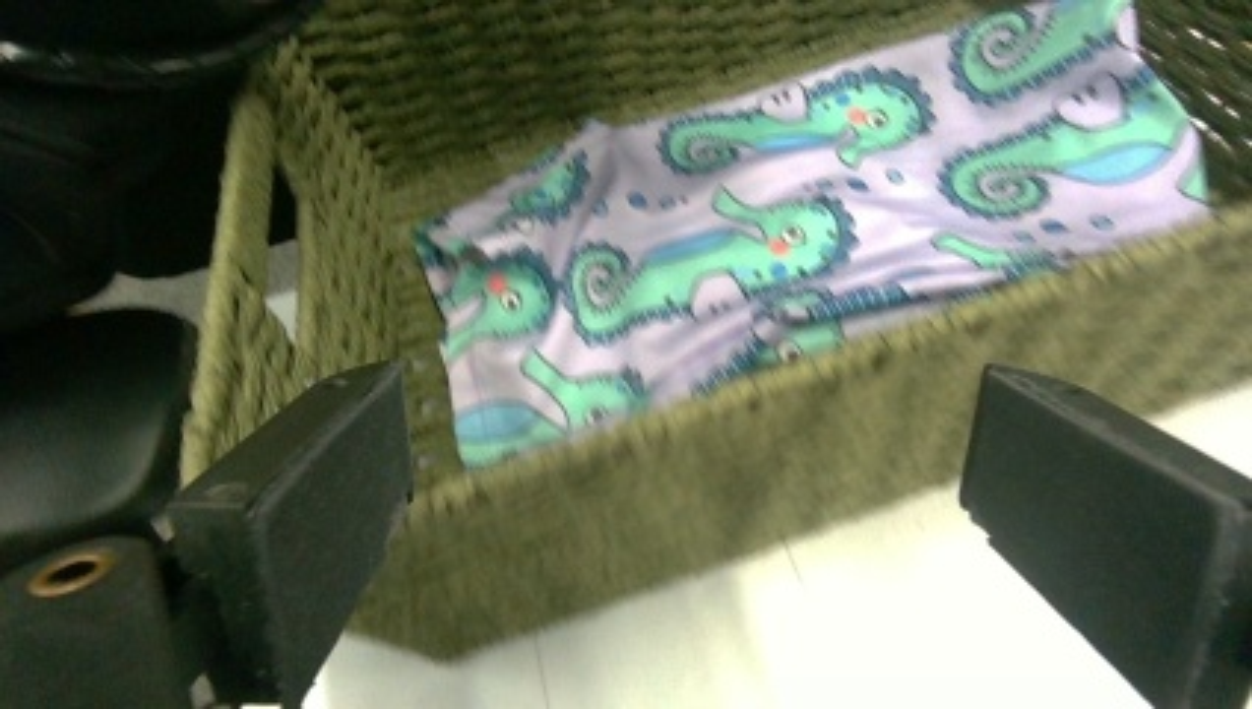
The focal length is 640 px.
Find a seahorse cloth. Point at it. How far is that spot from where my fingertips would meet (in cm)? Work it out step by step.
Where the fingertips would meet: pixel (675, 391), depth ≈ 11.2 cm
Seahorse cloth: pixel (727, 234), depth ≈ 26.6 cm
Forward = object depth - fingertip depth = 26.6 - 11.2 = 15.4 cm
Right of the fingertips ≈ 3.4 cm
Down from the fingertips ≈ -5.6 cm
Distance = √(forward² + right² + down²) = √(15.4² + 3.4² + (-5.6)²) = 16.7 cm
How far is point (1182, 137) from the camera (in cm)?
24.4
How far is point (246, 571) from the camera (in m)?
0.059
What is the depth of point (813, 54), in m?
0.359
